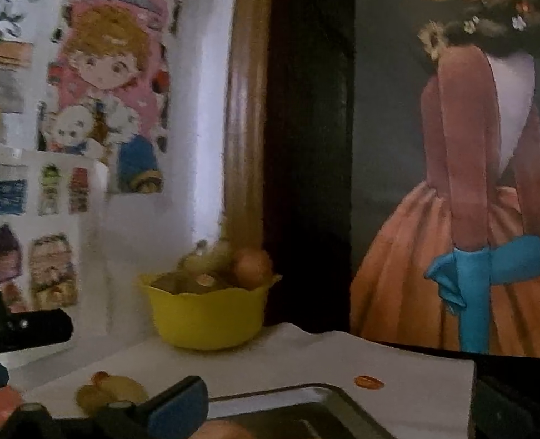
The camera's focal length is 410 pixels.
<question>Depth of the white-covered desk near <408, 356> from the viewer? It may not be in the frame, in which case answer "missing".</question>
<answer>0.543 m</answer>
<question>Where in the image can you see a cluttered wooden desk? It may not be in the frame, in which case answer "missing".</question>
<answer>missing</answer>
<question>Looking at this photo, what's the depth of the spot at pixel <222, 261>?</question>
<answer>0.578 m</answer>
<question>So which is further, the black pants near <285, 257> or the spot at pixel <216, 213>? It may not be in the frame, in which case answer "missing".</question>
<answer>missing</answer>
